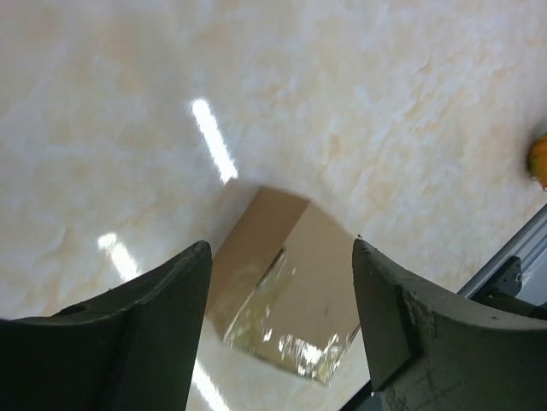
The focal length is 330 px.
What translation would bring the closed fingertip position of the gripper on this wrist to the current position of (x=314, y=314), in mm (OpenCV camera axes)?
(25, 56, 83)

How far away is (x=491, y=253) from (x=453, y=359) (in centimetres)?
51.6

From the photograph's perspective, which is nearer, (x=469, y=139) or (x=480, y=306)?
(x=480, y=306)

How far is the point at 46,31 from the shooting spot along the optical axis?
172 millimetres

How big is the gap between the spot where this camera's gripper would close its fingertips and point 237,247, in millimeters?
92

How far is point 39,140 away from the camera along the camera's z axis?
7.08 inches

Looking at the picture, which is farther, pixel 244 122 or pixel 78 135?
pixel 244 122

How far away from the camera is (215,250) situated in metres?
0.250

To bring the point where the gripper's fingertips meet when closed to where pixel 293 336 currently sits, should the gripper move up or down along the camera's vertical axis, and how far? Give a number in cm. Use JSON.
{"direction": "down", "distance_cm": 6.9}

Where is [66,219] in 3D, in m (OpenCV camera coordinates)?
(-0.124, 0.008, 0.194)

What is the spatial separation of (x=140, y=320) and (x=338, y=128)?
24.7 cm

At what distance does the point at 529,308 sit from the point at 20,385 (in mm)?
554

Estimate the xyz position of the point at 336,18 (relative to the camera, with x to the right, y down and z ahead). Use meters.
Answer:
(0.047, -0.150, 0.265)

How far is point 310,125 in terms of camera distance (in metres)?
0.273

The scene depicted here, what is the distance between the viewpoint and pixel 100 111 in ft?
0.631

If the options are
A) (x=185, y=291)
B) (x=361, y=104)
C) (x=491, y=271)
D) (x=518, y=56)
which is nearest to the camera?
(x=185, y=291)

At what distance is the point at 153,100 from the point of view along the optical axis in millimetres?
206

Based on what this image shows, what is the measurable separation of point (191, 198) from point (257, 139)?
2.59 inches

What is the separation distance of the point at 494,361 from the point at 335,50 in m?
0.267

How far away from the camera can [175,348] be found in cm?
10.1

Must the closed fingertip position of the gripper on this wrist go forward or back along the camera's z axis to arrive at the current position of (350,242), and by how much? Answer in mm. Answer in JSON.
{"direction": "forward", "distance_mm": 88}

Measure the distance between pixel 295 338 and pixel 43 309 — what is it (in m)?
0.157

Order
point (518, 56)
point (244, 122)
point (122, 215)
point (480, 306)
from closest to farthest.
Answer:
point (480, 306)
point (122, 215)
point (244, 122)
point (518, 56)

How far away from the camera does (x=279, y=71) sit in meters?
0.248

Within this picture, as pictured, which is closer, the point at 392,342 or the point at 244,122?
the point at 392,342

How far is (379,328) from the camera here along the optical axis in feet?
0.344

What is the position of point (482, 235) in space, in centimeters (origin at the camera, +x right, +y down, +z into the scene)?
(28.5, 4.2, 46.2)
